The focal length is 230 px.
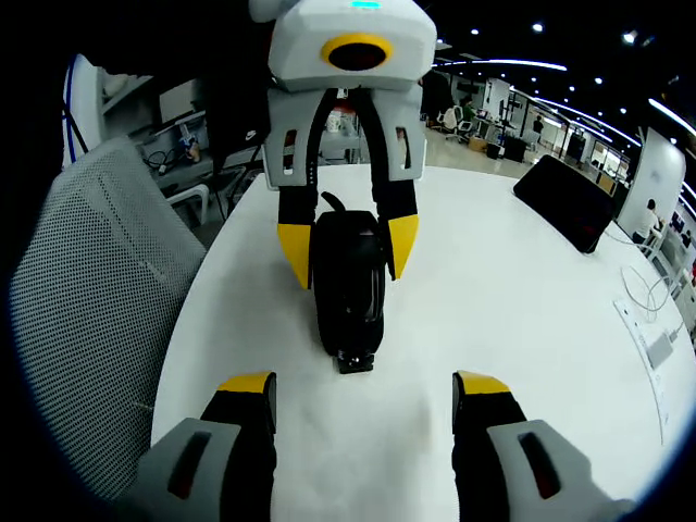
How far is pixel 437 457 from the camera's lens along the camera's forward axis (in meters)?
0.103

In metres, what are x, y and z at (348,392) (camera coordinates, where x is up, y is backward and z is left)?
(-0.085, -0.141, 0.006)

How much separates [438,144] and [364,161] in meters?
3.556

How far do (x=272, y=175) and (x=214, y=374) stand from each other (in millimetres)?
152

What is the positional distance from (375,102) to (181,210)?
1378mm

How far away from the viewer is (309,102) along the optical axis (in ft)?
0.335

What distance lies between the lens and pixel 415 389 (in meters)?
0.141

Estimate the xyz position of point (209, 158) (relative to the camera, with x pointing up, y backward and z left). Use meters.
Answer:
(0.520, -0.846, 0.701)

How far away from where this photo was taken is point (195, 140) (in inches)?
30.39

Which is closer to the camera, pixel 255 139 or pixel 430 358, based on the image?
pixel 430 358

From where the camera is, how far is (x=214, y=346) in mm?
160

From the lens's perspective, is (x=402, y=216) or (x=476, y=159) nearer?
(x=402, y=216)

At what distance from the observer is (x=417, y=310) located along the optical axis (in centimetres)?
19.3

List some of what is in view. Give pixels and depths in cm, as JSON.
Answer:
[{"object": "black rounded tape measure", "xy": [348, 273], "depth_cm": 12.7}]

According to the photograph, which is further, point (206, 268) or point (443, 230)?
point (443, 230)

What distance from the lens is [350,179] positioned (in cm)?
40.1

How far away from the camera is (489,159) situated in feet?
10.843

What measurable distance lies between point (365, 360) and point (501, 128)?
17.403ft
